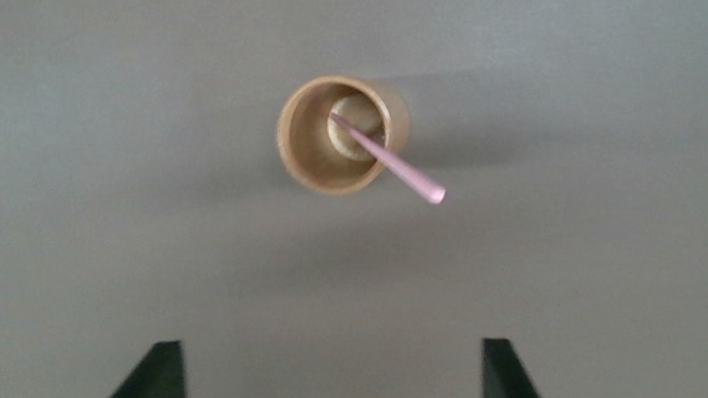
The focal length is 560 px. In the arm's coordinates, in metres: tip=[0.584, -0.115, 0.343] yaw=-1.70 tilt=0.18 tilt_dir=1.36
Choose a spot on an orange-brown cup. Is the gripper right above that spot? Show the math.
Orange-brown cup: pixel (319, 153)
Where the gripper would land: (424, 179)
Gap right in the picture ~ -0.086 m
Gap up in the picture ~ 0.027 m
Picture right, in the arm's axes = (cos(yaw), sin(yaw)) = (cos(-1.70), sin(-1.70)) = (-0.129, -0.992)
Picture up, in the arm's axes = (-sin(yaw), cos(yaw)) = (0.992, -0.129)
Move = gap right * picture right + gap up * picture up = -0.086 * (-0.129, -0.992) + 0.027 * (0.992, -0.129) = (0.038, 0.082) m
New position = tip + move = (0.584, -0.115) + (0.038, 0.082) = (0.622, -0.033) m
Distance to move = sqrt(0.038**2 + 0.082**2) = 0.090 m
Lined up (within 0.02 m)? 0.090 >= 0.02, so no
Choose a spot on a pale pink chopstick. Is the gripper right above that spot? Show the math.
Pale pink chopstick: pixel (421, 184)
Where the gripper would land: (424, 179)
Gap right in the picture ~ 0.012 m
Gap up in the picture ~ 0.024 m
Picture right, in the arm's axes = (cos(yaw), sin(yaw)) = (cos(-1.70), sin(-1.70)) = (-0.129, -0.992)
Picture up, in the arm's axes = (-sin(yaw), cos(yaw)) = (0.992, -0.129)
Move = gap right * picture right + gap up * picture up = 0.012 * (-0.129, -0.992) + 0.024 * (0.992, -0.129) = (0.022, -0.015) m
New position = tip + move = (0.584, -0.115) + (0.022, -0.015) = (0.606, -0.130) m
Distance to move = sqrt(0.022**2 + (-0.015)**2) = 0.027 m
Lined up (within 0.02 m)? 0.027 >= 0.02, so no
